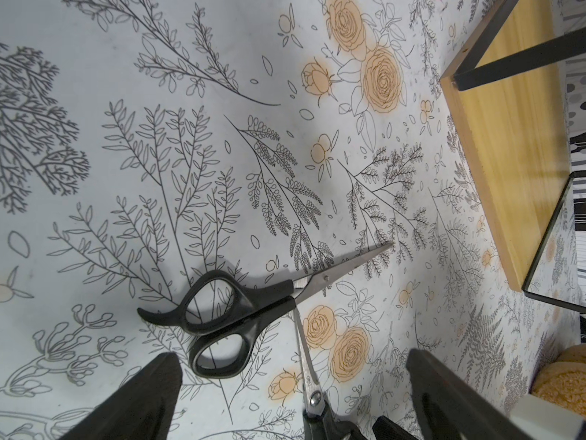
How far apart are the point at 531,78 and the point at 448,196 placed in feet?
0.541

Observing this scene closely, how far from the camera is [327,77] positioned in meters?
0.145

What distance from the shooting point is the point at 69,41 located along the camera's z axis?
0.282ft

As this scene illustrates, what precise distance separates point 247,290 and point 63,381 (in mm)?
78

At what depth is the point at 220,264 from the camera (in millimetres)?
124

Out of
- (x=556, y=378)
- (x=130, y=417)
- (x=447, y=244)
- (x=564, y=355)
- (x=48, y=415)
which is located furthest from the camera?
(x=564, y=355)

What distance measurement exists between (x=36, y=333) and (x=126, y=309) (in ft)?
0.093

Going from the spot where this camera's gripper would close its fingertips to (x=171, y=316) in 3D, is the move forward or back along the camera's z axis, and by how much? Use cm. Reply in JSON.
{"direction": "forward", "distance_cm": 1.8}

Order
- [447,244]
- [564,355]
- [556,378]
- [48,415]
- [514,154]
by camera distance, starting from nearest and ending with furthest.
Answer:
[48,415]
[447,244]
[514,154]
[556,378]
[564,355]

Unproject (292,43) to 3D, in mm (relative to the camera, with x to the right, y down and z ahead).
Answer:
(-1, -87, 131)

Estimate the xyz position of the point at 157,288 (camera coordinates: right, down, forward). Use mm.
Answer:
(-61, 29, 110)

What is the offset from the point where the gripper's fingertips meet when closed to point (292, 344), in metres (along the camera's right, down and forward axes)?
(0.001, 0.021, 0.058)

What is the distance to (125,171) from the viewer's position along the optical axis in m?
0.099

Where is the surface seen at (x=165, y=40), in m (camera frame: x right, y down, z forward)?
(-0.053, -0.069, 0.101)

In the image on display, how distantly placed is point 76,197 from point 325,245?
0.124 meters

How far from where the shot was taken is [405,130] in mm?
186

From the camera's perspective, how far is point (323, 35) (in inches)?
5.53

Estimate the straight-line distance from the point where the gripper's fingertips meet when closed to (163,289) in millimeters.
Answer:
63

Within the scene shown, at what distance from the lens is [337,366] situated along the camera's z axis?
0.176 meters

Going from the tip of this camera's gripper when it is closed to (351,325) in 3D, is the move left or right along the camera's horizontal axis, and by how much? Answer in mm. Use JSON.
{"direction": "right", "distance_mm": 44}

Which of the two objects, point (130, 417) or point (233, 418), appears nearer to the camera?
point (130, 417)

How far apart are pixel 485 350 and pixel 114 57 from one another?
42.9 cm

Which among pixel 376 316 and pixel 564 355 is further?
pixel 564 355

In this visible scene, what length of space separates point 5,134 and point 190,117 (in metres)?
0.060

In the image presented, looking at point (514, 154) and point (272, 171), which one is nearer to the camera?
point (272, 171)

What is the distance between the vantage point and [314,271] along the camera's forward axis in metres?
0.156

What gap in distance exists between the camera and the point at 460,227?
244 millimetres
